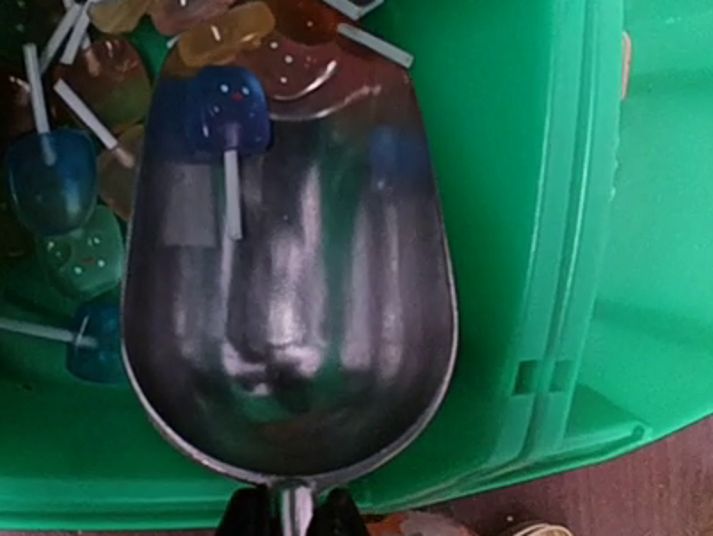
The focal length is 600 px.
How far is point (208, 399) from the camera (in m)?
0.094
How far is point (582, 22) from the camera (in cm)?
9.9
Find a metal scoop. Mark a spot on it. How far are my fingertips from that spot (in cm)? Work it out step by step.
Where the fingertips would meet: at (292, 513), depth ~ 9.2 cm
Metal scoop: at (292, 349), depth ~ 9.9 cm
Forward = object depth - fingertip depth = 9.9 - 9.2 = 0.7 cm
Right of the fingertips ~ 0.0 cm
Down from the fingertips ~ -2.8 cm
Total distance = sqrt(forward**2 + right**2 + down**2) = sqrt(0.7**2 + 0.0**2 + (-2.8)**2) = 2.9 cm
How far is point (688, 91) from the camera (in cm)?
18.1
